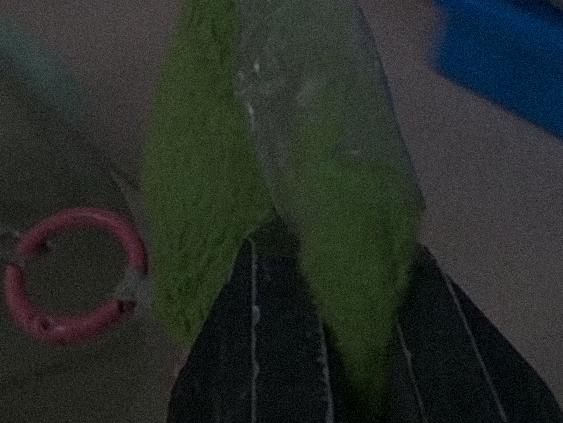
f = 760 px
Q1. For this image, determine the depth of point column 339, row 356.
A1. roughly 0.068 m

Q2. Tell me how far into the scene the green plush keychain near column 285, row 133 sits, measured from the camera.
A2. roughly 0.086 m

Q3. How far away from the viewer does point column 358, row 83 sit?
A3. roughly 0.085 m

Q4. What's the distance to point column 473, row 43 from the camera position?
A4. roughly 0.373 m

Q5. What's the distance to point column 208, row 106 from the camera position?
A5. roughly 0.106 m

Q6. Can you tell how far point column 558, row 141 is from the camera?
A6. roughly 0.385 m

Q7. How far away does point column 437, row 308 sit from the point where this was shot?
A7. roughly 0.071 m

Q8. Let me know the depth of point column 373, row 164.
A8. roughly 0.076 m

